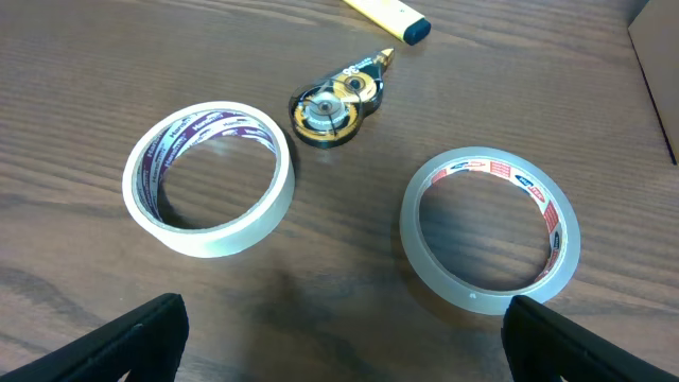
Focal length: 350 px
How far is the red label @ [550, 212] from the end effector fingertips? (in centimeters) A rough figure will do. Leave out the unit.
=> 15
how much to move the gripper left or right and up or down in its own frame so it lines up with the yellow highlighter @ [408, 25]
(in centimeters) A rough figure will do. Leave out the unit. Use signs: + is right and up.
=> [5, 7]
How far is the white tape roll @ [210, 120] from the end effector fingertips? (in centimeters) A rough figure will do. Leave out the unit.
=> 16
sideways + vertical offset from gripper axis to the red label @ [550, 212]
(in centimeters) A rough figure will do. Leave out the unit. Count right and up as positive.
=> [12, -2]
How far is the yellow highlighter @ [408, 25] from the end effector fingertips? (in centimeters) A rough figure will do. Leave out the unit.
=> 23
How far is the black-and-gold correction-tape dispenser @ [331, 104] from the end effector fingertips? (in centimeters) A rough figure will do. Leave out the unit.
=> 15
